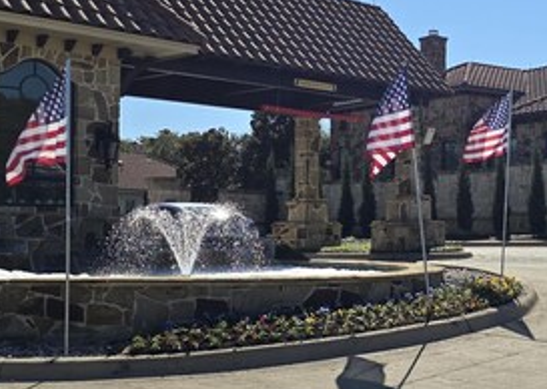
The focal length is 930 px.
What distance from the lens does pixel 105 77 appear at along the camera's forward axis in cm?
1576

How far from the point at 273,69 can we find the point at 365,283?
323 inches

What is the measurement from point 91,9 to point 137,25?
778 mm

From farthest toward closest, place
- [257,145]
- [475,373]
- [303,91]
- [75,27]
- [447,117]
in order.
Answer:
[257,145], [447,117], [303,91], [75,27], [475,373]

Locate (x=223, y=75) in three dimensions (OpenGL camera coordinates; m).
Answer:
(-0.99, 2.39, -18.58)

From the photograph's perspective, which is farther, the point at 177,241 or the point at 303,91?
the point at 303,91

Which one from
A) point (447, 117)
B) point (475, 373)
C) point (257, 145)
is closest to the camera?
point (475, 373)

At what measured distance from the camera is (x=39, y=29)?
14.3 meters

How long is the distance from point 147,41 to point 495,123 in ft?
19.0

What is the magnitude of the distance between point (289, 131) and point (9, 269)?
40881 millimetres

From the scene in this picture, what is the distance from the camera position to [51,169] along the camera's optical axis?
15.1 meters

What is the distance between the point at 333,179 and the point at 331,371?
37603 millimetres

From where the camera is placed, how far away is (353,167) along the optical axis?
150 ft

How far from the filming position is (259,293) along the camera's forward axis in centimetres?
1093

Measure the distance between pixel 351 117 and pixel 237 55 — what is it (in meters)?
5.50

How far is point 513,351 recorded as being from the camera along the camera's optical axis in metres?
9.38

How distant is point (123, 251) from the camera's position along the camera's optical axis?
607 inches

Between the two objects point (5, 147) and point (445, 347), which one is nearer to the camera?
point (445, 347)

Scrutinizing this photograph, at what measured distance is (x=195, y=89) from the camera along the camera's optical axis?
2137cm

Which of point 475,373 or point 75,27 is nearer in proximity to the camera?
point 475,373

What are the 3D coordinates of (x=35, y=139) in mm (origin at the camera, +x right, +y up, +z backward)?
(-2676, 628, -10683)

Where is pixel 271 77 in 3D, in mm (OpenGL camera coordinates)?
(-32, 2451, -19356)

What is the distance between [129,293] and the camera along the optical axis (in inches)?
404
